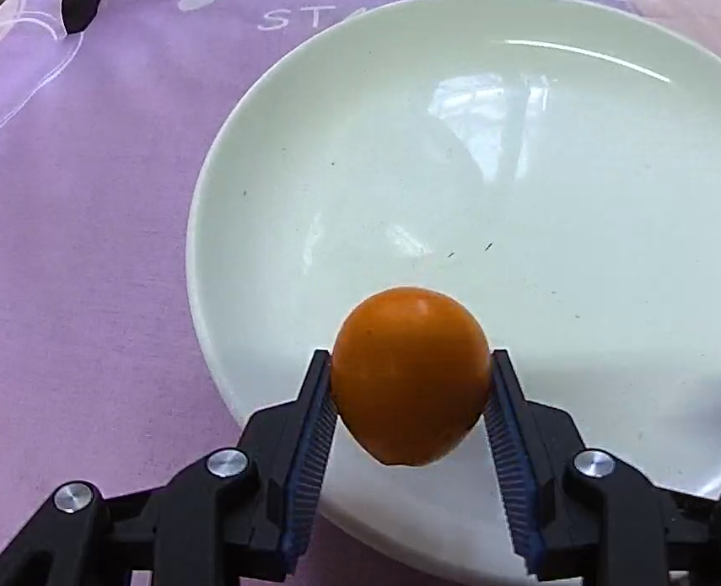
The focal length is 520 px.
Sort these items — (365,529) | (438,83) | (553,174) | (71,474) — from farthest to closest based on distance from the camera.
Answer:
(438,83) > (553,174) > (71,474) > (365,529)

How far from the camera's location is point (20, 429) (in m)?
0.163

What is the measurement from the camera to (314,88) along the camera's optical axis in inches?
8.18

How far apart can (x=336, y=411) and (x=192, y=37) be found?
0.243m

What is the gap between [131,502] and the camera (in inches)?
3.17

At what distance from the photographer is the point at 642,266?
0.570 feet

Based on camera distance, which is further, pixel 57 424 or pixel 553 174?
pixel 553 174

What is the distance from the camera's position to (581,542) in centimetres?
6.5

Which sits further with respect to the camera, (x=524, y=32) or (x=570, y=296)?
(x=524, y=32)

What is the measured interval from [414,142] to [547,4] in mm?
105

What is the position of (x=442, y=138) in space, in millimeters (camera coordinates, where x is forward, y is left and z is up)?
(209, -34, 65)

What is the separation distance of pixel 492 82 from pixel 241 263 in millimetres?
141

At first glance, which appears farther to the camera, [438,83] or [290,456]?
[438,83]

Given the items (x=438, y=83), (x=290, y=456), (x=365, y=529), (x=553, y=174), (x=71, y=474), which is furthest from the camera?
(x=438, y=83)

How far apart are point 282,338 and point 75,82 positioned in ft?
0.707

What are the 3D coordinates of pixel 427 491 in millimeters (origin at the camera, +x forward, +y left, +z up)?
(141, -18, -58)

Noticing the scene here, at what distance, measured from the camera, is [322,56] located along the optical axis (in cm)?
20.9

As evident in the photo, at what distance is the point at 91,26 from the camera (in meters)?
0.296

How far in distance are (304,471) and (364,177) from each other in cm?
13.8

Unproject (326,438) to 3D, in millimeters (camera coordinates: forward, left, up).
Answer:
(108, 7, -31)

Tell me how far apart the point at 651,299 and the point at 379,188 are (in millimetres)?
113

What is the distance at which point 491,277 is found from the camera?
17.8 cm

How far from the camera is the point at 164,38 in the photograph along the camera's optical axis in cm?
26.4
